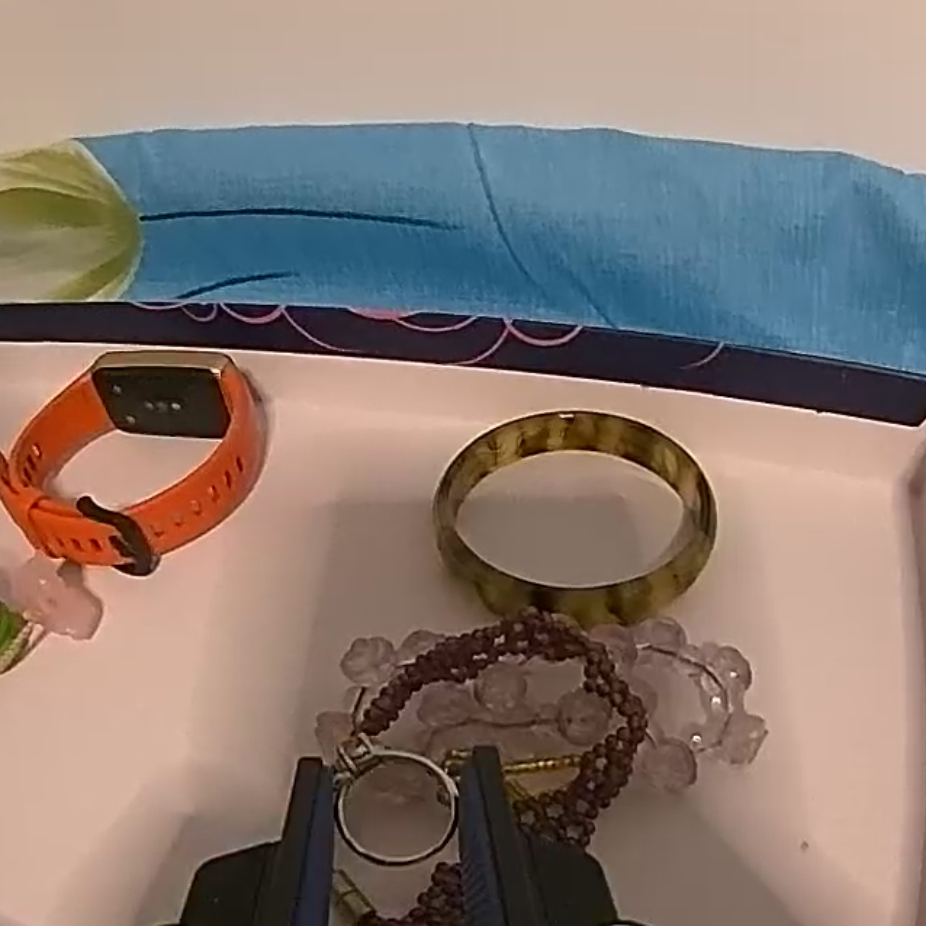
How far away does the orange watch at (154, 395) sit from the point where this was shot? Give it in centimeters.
I'd estimate 23.0 cm.
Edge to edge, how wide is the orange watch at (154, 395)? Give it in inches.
Around 2.6 in across.
